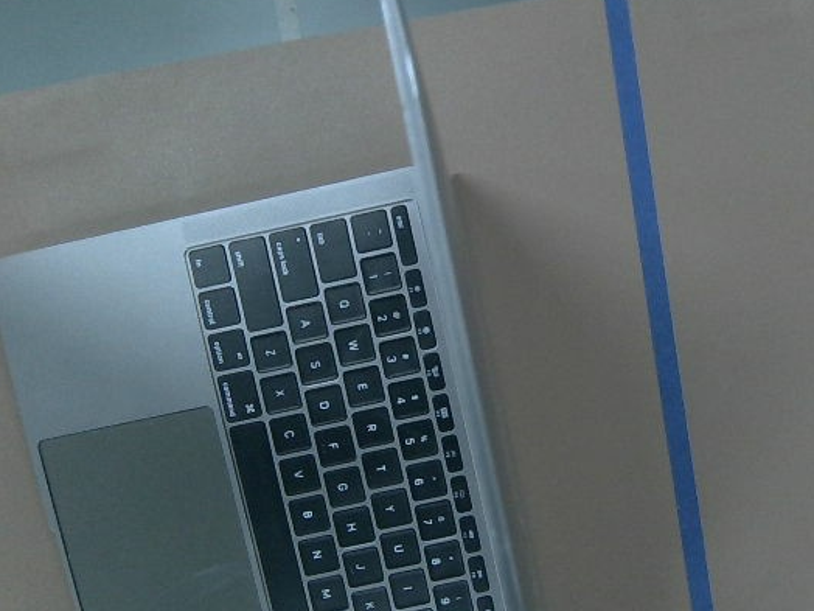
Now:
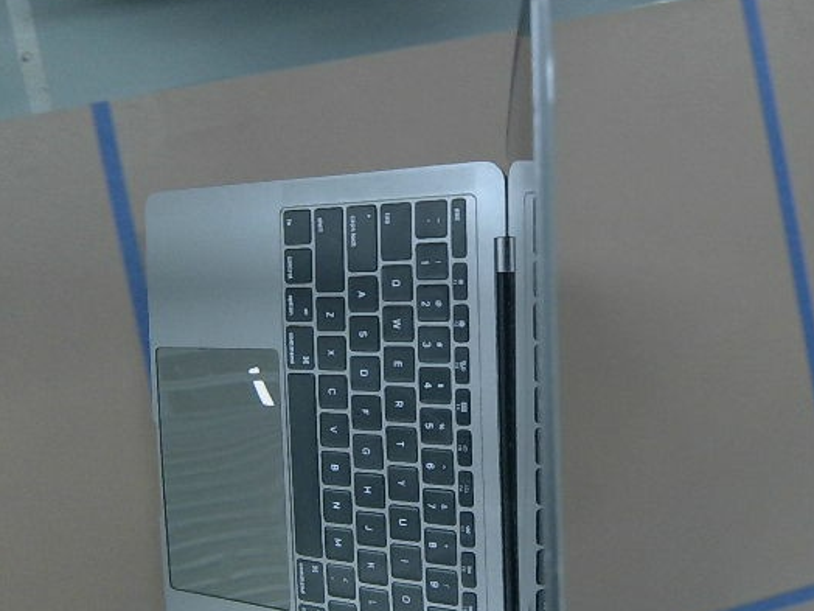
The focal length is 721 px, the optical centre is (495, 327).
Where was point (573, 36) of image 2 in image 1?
out of view
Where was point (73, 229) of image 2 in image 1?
[567, 158]
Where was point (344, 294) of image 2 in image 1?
moved
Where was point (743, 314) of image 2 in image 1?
out of view
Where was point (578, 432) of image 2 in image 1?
out of view
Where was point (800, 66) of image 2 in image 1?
out of view
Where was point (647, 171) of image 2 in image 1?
out of view
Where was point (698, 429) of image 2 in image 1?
out of view
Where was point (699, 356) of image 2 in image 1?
out of view
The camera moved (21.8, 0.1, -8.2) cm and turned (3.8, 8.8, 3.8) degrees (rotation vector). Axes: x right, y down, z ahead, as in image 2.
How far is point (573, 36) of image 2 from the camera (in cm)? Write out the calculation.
Match in image 1: out of view, so can't triangulate
Estimated depth ~ 43.6 cm
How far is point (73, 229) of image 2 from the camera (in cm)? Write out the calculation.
Match in image 1: (567, 158)
Lens distortion: small
With the camera's turn undone = (567, 158) rotated by (-3.8, -8.8, -3.8) degrees = (446, 207)
Parallax in x = 446 - 73 = 373 px
Pixels from centre = 446 - 495 = -49 px
Depth = (focal length * move right - pixels from centre * move ahead) / parallax = (721 * 21.8 - (-49) * (-8.2)) / 373 = (15717.8 - 401.8) / 373 = 15316 / 373 = 41.1 cm
